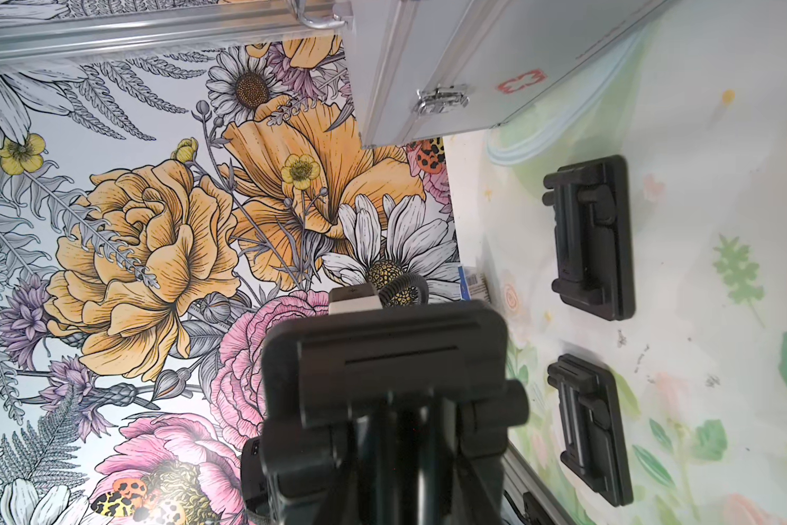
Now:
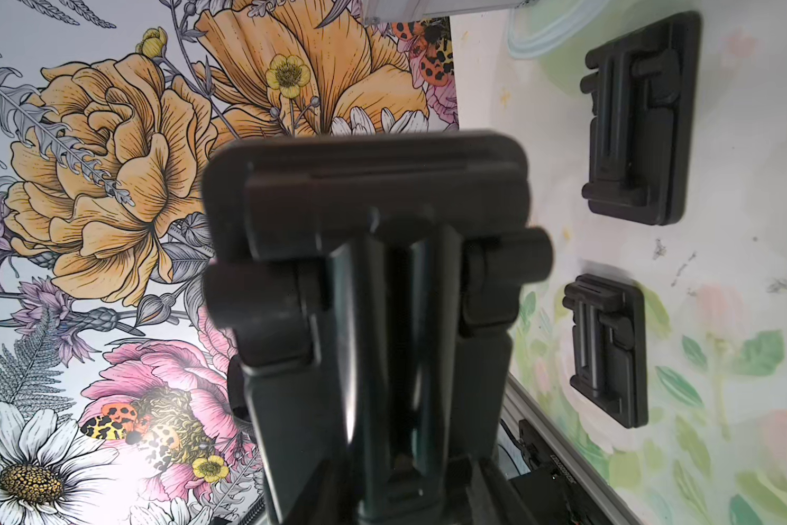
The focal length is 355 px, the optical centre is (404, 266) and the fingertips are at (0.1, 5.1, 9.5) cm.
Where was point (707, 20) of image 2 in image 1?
[630, 164]
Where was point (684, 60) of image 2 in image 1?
[616, 192]
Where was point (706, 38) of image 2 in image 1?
[631, 177]
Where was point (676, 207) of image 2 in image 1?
[627, 307]
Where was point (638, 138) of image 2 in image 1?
[590, 248]
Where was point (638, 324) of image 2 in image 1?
[612, 405]
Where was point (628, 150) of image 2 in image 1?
[583, 257]
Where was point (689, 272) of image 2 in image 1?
[646, 362]
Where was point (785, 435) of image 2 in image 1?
[741, 518]
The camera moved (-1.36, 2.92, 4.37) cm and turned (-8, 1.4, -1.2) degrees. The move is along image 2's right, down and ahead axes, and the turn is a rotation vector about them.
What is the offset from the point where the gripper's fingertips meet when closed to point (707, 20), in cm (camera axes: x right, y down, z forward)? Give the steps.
Same point in image 1: (630, 164)
Lens distortion: small, but non-square pixels can throw off triangulation
Depth by eye ≈ 19.5 cm
Right of the camera ≈ 16.6 cm
Down from the camera ≈ -12.6 cm
Offset = (right, down, depth) - fingertips = (16.6, -12.6, 19.5) - (0.1, 5.1, 9.5) = (16.5, -17.7, 10.0) cm
Between the fingers? no
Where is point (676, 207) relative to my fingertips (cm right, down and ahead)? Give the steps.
Same point in image 1: (627, 307)
Lens distortion: small
With the camera's turn undone = (627, 307) rotated by (8, -1.4, 1.2) degrees = (613, 261)
Shift in x = 613 - 676 = -63 px
Pixels from centre = 613 - 404 = 209 px
Depth = (focal length × move right - pixels from centre × move ahead) / shift = (355 × (-1.36) - 209 × 4.37) / (-63) = (-482.8 - 913.33) / (-63) = -1396.13 / (-63) = 22.2 cm
Right of the camera ≈ 17.0 cm
Down from the camera ≈ -3.5 cm
Offset = (right, down, depth) - fingertips = (17.0, -3.5, 22.2) - (0.1, 5.1, 9.5) = (16.9, -8.6, 12.7) cm
Between the fingers? no
